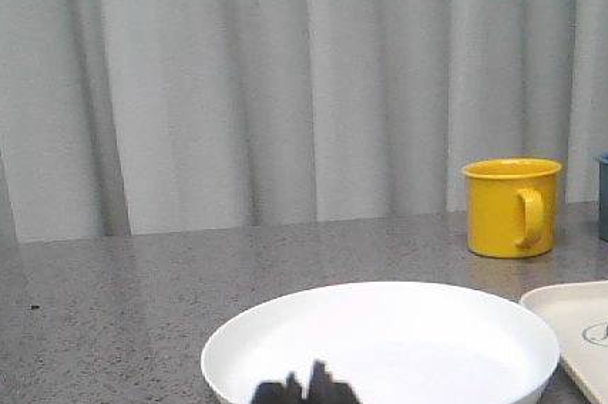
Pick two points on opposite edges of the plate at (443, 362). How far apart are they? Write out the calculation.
True size ≈ 17.3 cm
Edges: (201, 368), (554, 368)
Size in pixels = 554 − 201 = 353 px
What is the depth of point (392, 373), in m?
0.375
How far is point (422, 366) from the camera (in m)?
0.382
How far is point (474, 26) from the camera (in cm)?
66.4
